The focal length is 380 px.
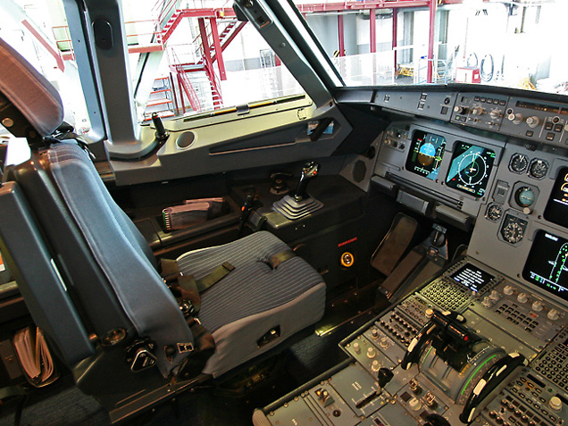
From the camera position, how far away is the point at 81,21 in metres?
2.10

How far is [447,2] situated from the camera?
6.70 ft

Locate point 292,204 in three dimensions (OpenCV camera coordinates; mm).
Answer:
(51, -55, 2318)

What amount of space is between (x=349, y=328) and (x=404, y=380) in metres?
0.84

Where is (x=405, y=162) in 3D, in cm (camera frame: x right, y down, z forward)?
(76, -31, 237)

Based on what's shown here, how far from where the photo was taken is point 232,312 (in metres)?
1.55

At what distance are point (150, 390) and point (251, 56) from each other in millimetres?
4449

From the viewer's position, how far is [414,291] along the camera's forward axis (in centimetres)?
186

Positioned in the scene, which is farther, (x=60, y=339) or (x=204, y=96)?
(x=204, y=96)

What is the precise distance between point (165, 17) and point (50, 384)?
395 centimetres

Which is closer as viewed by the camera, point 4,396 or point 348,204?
point 4,396

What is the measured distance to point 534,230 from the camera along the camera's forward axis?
1.74m

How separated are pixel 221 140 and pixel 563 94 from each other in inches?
67.7

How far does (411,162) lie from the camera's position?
2346 millimetres

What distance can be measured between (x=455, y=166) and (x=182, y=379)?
1732 millimetres

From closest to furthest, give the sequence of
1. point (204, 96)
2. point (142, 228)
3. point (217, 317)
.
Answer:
1. point (217, 317)
2. point (142, 228)
3. point (204, 96)

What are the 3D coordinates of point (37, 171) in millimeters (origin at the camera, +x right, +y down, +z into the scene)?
(-644, -110, 977)

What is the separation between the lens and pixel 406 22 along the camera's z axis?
2610 mm

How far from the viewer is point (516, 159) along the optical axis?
180 cm

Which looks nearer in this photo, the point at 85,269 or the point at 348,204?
the point at 85,269

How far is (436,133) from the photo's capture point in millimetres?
2175

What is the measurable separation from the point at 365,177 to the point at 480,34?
3.60 feet

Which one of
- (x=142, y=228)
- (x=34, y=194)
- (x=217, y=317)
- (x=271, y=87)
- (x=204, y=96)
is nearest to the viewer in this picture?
(x=34, y=194)
